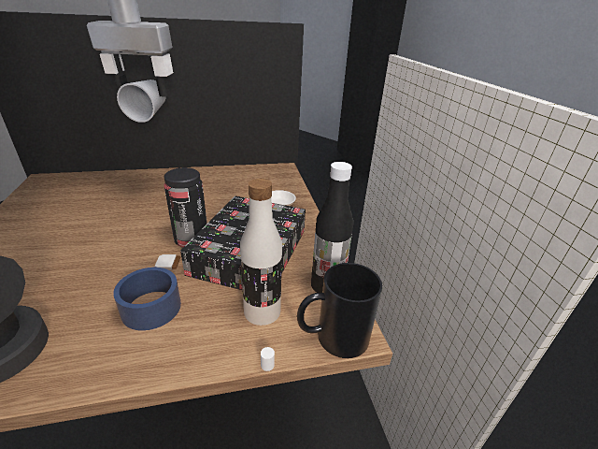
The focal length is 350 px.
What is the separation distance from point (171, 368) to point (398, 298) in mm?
756

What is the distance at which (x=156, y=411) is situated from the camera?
126.9 cm

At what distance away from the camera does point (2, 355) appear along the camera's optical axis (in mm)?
438

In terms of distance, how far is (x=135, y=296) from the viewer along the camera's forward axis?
57.5cm

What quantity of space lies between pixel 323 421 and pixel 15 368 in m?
1.079

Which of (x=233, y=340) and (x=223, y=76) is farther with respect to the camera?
(x=223, y=76)

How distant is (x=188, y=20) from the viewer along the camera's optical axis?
0.836m

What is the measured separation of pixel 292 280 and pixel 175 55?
65.1cm

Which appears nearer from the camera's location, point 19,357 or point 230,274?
point 19,357

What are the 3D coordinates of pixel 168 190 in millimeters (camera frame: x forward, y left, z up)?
(629, 237, 62)

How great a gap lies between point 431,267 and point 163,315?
64.1 centimetres

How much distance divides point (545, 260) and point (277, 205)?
490mm

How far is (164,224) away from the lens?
0.767 m

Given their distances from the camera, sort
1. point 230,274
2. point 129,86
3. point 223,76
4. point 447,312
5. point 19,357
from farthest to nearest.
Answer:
point 223,76 → point 447,312 → point 129,86 → point 230,274 → point 19,357

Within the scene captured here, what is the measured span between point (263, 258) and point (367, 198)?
82.1 cm

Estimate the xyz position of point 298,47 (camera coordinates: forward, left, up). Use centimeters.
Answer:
(92.0, 0.1, 47.1)

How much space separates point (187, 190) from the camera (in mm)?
629

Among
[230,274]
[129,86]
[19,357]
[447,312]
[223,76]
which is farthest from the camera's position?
[223,76]

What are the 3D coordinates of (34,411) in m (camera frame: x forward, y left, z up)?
(0.417, 0.319, -0.225)

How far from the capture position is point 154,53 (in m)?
0.639

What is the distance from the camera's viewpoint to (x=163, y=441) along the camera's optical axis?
1.182 m

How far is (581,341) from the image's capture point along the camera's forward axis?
5.345ft
